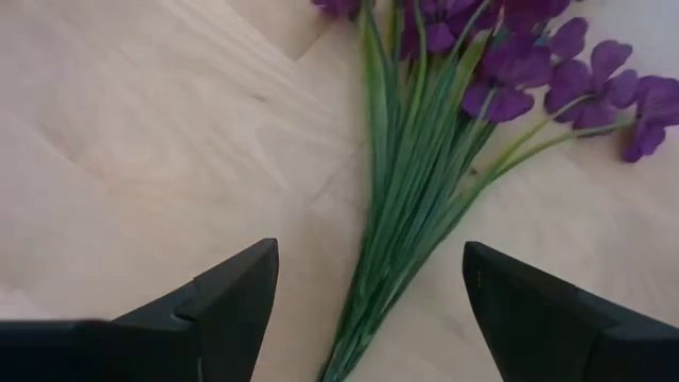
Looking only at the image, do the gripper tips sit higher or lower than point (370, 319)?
Higher.
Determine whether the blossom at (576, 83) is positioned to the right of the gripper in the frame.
Yes.
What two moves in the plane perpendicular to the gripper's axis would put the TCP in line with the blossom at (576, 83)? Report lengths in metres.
0.099 metres to the right / 0.048 metres up.
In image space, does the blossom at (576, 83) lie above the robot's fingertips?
Yes.
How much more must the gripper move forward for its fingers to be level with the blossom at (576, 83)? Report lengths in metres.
Roughly 0.070 metres.
